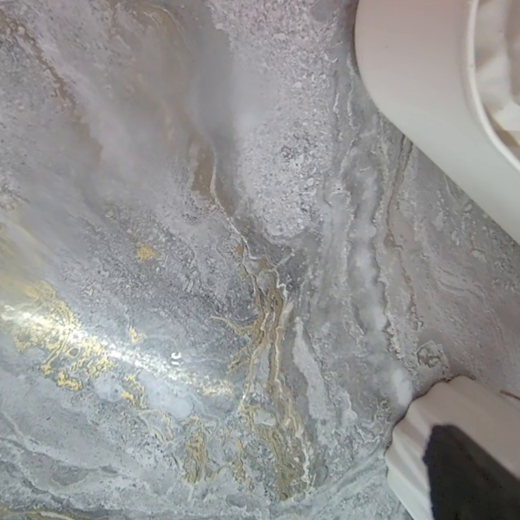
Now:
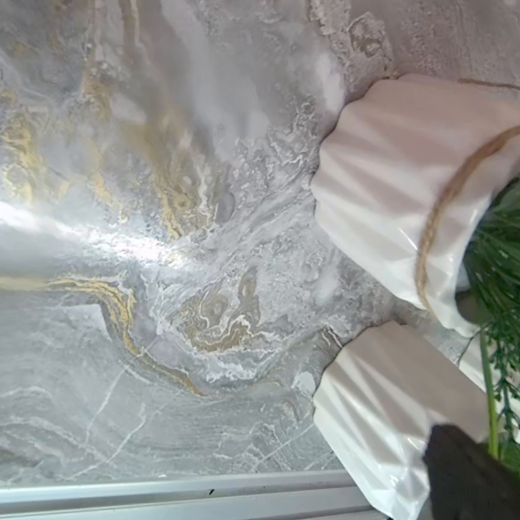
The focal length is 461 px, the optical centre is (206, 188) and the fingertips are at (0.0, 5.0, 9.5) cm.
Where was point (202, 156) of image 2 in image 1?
[309, 442]
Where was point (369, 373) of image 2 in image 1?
out of view
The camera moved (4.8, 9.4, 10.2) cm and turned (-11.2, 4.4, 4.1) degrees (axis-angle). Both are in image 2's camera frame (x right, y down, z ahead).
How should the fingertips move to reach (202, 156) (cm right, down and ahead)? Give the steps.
Match in image 1: (309, 442)
Lens distortion: small, but non-square pixels can throw off triangulation
Estimated depth ≈ 19.8 cm
Right of the camera = (x − centre x) × depth ÷ focal length = (202 − 206) × 19.8 ÷ 461 = -0.2 cm
Down from the camera = (y − centre y) × depth ÷ focal length = (156 − 188) × 19.8 ÷ 461 = -1.4 cm
Offset = (right, down, depth) − fingertips = (-0.2, -1.4, 19.8) − (0.0, 5.0, 9.5) = (-0.2, -6.4, 10.3) cm
Would closing now pinch that exact spot? no
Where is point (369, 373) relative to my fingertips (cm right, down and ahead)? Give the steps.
Match in image 1: out of view, so can't triangulate
Estimated depth ≈ 27.5 cm
Right of the camera ≈ 9.8 cm
Down from the camera ≈ 10.3 cm
Offset = (right, down, depth) − fingertips = (9.8, 10.3, 27.5) − (0.0, 5.0, 9.5) = (9.8, 5.3, 18.0) cm
Would closing now pinch that exact spot? no
